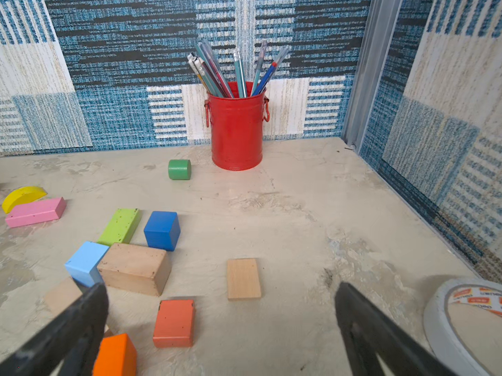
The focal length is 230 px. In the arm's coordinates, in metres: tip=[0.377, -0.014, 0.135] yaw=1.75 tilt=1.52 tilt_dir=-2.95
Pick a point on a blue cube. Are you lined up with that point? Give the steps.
Blue cube: pixel (83, 262)
Going straight down, the gripper lands: below the image
Offset right in the image ~ -0.140 m
Offset up in the image ~ 0.092 m
Image right, in the arm's axes = (cos(yaw), sin(yaw)) = (cos(1.75), sin(1.75)) = (-0.178, 0.984)
Image up, in the arm's axes = (-sin(yaw), cos(yaw)) = (-0.984, -0.178)
Move = offset right * image right + offset up * image up = -0.140 * (-0.178, 0.984) + 0.092 * (-0.984, -0.178) = (-0.066, -0.154) m
Goal = tip + move = (0.377, -0.014) + (-0.066, -0.154) = (0.311, -0.168) m
Distance to move = sqrt((-0.066)**2 + (-0.154)**2) = 0.168 m
Lined up (within 0.02 m)? 0.168 >= 0.02, so no
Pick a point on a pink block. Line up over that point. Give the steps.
Pink block: pixel (28, 214)
Going straight down, the gripper lands: below the image
Offset right in the image ~ -0.264 m
Offset up in the image ~ 0.177 m
Image right, in the arm's axes = (cos(yaw), sin(yaw)) = (cos(1.75), sin(1.75)) = (-0.178, 0.984)
Image up, in the arm's axes = (-sin(yaw), cos(yaw)) = (-0.984, -0.178)
Move = offset right * image right + offset up * image up = -0.264 * (-0.178, 0.984) + 0.177 * (-0.984, -0.178) = (-0.127, -0.291) m
Goal = tip + move = (0.377, -0.014) + (-0.127, -0.291) = (0.250, -0.305) m
Distance to move = sqrt((-0.127)**2 + (-0.291)**2) = 0.318 m
Lined up to begin with (within 0.02 m)? 0.318 >= 0.02, so no
